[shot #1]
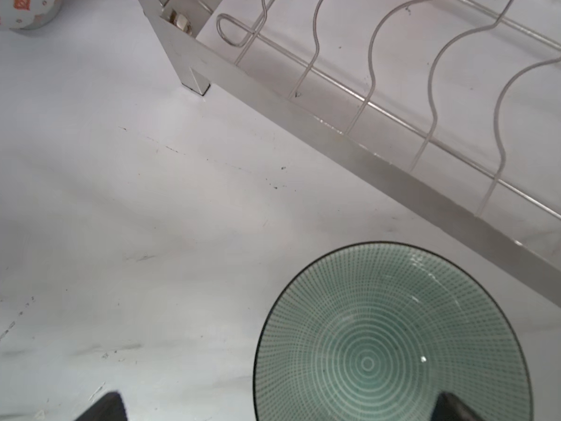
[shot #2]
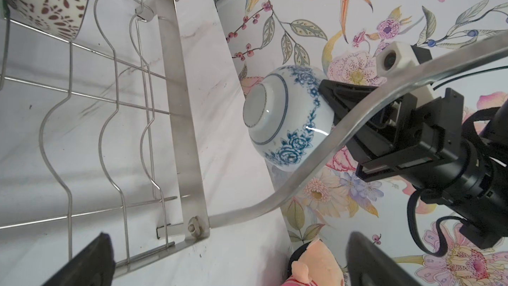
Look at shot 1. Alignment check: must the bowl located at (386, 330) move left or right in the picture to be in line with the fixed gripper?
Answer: left
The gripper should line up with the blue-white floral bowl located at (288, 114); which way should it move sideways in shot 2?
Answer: right
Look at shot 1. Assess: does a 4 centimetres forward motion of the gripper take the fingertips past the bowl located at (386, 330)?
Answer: no
